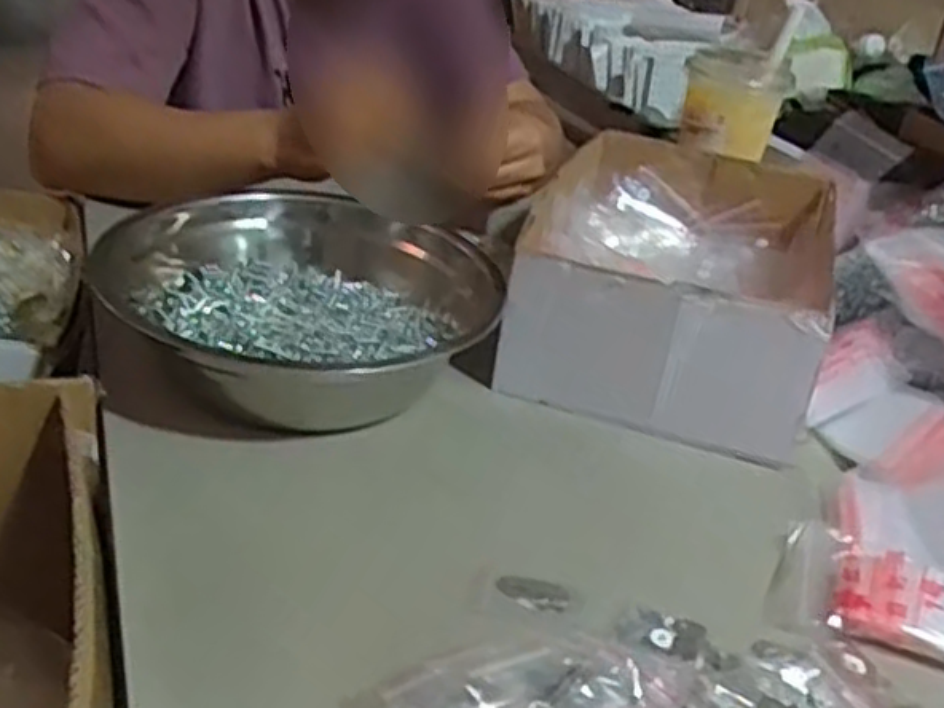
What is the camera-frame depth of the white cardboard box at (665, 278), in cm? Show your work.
Opposite edges: (515, 248), (831, 328)
True size across the view ≈ 23.4 cm
Apparent size = √((831 - 515)² + (328 - 248)²) = 326 px
Focal length ≈ 1040 px
Depth = focal length · true size / apparent size = 1040 · 23.4 / 326 = 74.7 cm
